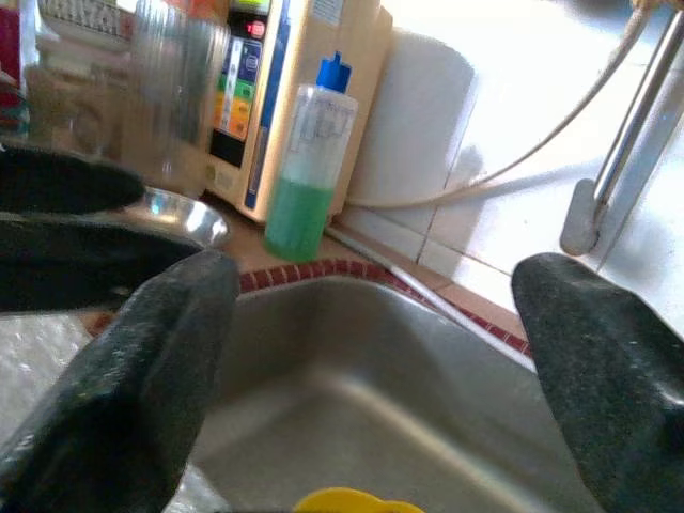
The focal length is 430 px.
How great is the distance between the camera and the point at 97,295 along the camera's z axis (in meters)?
0.125

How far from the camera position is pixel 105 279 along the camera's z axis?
125 mm

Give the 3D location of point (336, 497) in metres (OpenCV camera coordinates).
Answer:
(-0.004, 0.185, 0.321)

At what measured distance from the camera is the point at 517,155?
47.1 centimetres

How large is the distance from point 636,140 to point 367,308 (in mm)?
312

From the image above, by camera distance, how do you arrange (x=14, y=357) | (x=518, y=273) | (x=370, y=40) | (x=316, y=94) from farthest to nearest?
(x=370, y=40), (x=316, y=94), (x=14, y=357), (x=518, y=273)

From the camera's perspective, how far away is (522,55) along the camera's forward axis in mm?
461

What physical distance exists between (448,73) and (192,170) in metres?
0.324

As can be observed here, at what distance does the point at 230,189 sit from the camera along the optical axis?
48.9 cm

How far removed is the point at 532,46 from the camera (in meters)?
0.454

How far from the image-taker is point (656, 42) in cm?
38.0

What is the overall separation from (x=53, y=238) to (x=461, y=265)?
463 millimetres

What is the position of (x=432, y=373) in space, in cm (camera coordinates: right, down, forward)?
(9.6, 12.9, 45.4)

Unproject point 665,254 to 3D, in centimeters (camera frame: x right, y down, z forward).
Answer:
(30.5, 0.3, 40.0)

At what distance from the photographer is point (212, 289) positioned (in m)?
0.081

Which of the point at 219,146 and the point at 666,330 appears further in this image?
the point at 219,146

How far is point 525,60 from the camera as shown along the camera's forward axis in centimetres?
45.9

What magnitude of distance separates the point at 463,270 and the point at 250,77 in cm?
32.8

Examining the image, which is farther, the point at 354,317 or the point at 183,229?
the point at 354,317

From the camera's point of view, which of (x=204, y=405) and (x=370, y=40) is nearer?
(x=204, y=405)

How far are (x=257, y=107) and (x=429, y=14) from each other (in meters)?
0.249

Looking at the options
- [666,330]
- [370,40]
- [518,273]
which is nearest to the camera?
[666,330]

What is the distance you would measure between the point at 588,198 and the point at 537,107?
5.19 inches
